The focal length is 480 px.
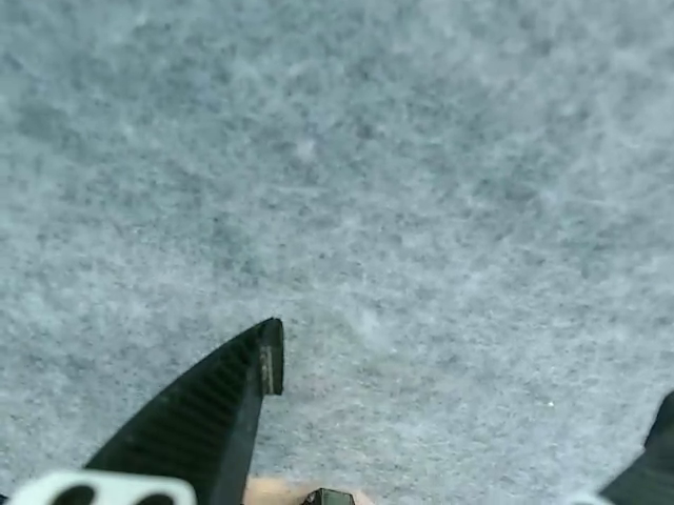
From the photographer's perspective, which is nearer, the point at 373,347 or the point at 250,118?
the point at 250,118

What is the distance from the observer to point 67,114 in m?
0.109

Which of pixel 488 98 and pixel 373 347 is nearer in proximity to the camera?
pixel 488 98

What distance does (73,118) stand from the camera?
10.9cm

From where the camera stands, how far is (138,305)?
138 mm

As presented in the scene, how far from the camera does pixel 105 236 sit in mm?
126

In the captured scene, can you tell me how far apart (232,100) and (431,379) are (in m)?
0.100

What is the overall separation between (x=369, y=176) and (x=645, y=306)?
85 mm

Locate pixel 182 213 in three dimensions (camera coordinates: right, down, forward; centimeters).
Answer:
(-3.7, -0.9, 12.1)

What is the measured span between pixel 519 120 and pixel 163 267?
9.6cm

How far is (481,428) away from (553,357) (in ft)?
0.119

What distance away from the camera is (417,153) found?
0.362ft

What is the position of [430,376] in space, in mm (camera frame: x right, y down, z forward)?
(31, 39, 148)

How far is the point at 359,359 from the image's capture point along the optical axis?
5.72 inches

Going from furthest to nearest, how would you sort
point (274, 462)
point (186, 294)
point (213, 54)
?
point (274, 462), point (186, 294), point (213, 54)

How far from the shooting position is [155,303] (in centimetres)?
13.7

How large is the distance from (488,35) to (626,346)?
98mm

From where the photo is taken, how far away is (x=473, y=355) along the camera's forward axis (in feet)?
0.467

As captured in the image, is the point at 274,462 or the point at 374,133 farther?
the point at 274,462

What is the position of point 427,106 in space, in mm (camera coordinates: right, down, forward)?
(21, -31, 105)

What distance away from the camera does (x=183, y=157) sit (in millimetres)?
113

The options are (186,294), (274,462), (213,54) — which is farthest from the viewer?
(274,462)

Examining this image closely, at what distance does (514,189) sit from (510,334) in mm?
46
